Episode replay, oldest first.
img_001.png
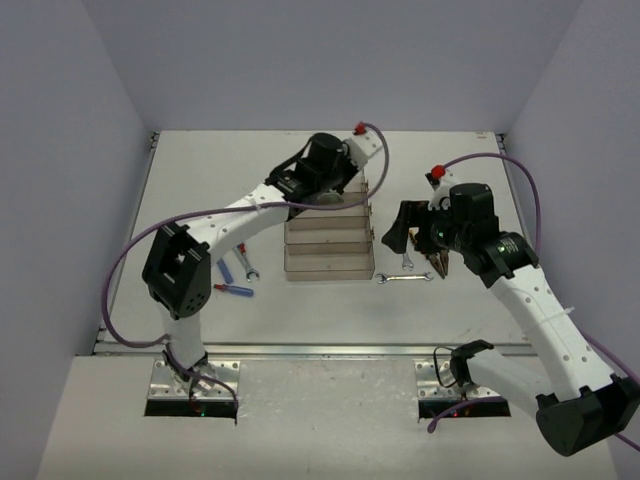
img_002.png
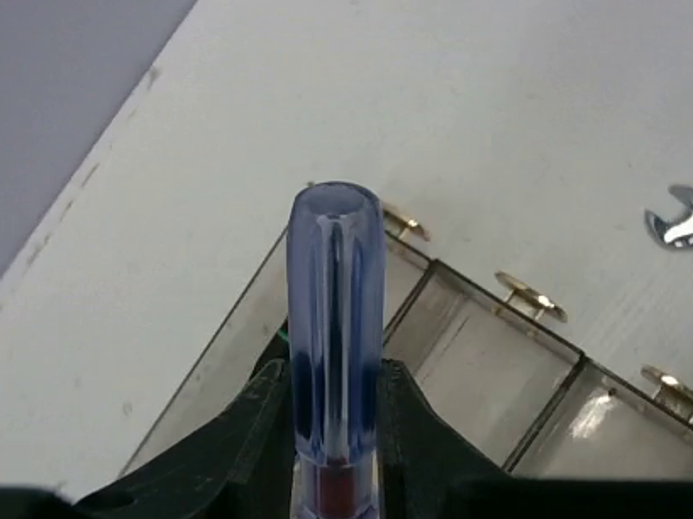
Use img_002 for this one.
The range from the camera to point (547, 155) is 0.357 meters.
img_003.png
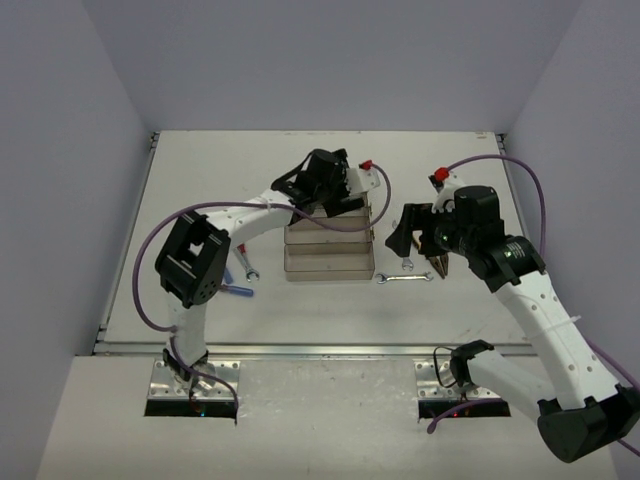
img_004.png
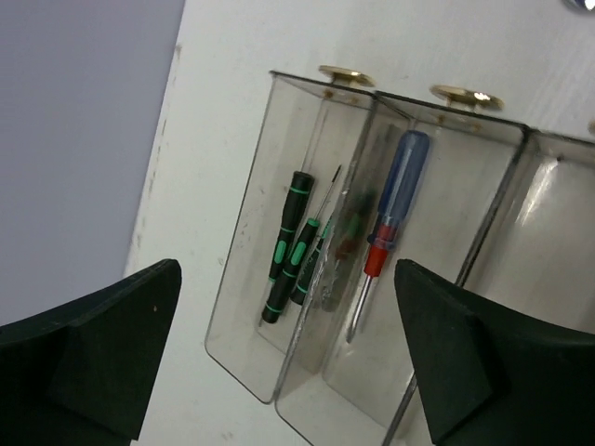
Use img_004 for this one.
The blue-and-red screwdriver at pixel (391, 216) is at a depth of 0.245 meters.
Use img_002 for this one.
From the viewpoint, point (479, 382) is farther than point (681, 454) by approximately 0.045 meters.
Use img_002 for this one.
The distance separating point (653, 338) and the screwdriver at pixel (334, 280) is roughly 0.241 meters.
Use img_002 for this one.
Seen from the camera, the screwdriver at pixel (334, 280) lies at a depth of 0.126 meters.
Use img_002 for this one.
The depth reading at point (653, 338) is 0.312 meters.
